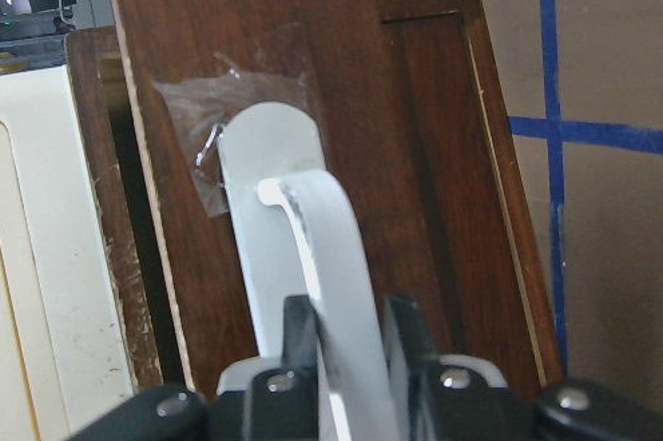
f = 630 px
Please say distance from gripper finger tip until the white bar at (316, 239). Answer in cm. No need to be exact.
3 cm.

